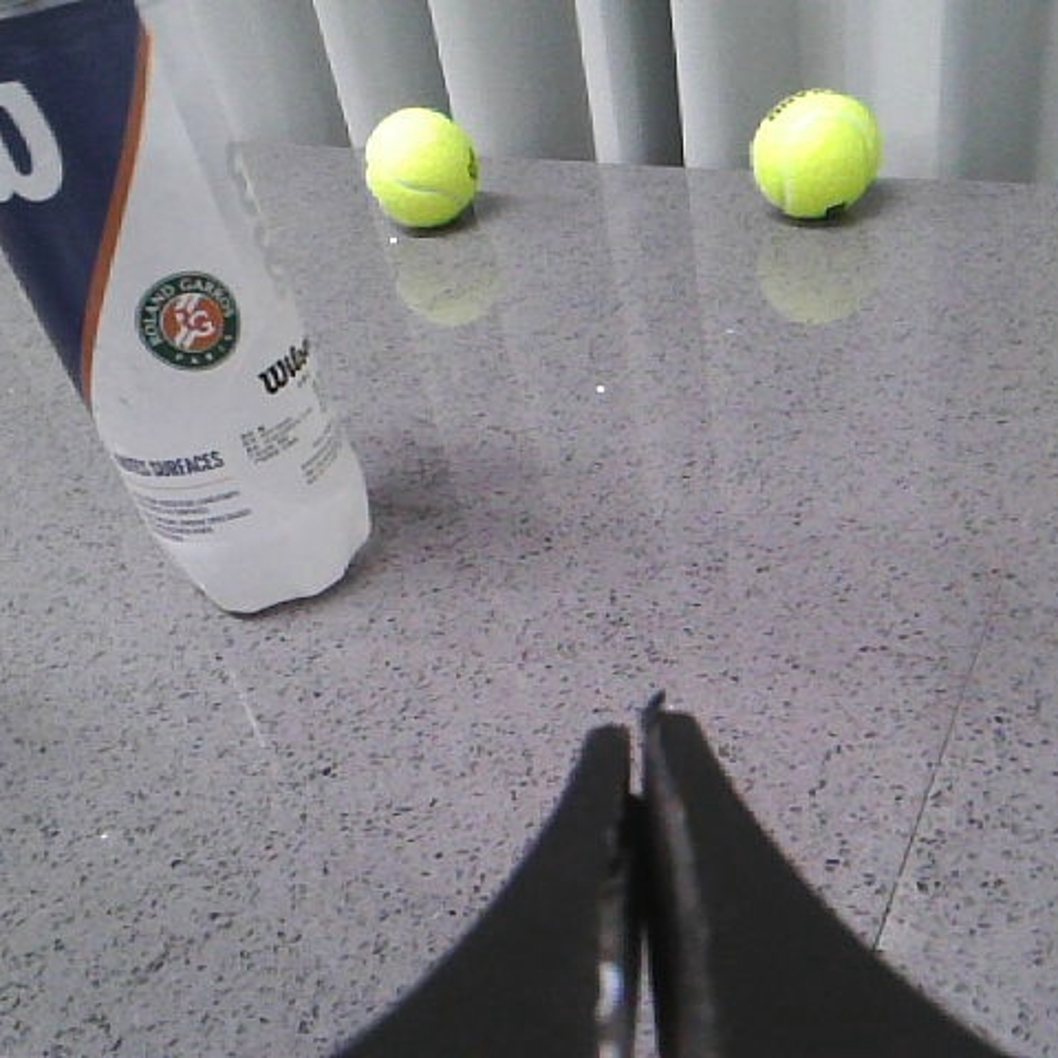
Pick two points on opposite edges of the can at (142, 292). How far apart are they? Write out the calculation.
True size ≈ 6.4 cm
Opposite edges: (48, 333), (258, 243)
Size in the image = √((258 - 48)² + (333 - 243)²) = 228 px
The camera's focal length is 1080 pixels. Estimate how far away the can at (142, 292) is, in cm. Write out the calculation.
Distance = focal length · true size / size in the image = 1080 · 6.4 / 228 = 30.3 cm
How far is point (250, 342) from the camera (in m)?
0.329
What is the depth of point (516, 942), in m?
0.073
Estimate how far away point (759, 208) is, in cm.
62.4
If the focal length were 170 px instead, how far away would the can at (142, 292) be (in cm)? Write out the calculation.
Distance = focal length · true size / size in the image = 170 · 6.4 / 228 = 4.8 cm
